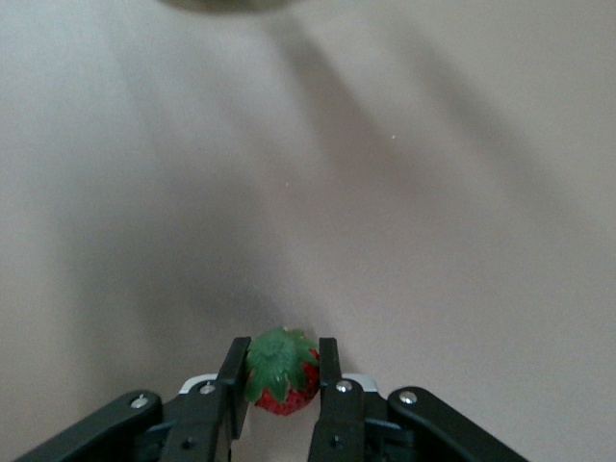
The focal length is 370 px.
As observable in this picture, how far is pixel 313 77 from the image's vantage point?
0.834 feet

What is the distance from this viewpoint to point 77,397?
17.0 centimetres

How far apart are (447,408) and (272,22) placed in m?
0.280

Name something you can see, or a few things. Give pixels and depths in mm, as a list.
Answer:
- berry (282, 380): 128 mm

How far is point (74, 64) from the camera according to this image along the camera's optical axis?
264 mm

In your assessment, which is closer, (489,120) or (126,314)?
(126,314)

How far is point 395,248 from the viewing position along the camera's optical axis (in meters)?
0.199

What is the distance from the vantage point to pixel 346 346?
17.8 cm

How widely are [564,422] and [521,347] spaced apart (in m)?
0.034

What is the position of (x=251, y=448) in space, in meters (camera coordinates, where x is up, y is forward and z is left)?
(-0.094, 0.161, 0.026)

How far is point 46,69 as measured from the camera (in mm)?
262

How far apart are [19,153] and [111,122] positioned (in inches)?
2.26

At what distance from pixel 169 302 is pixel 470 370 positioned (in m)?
0.149

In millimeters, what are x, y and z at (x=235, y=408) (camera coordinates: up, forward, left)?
(-59, 125, 25)

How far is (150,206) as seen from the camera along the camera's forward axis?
8.36 inches

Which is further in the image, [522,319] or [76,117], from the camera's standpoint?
[76,117]

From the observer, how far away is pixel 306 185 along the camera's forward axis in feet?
0.712
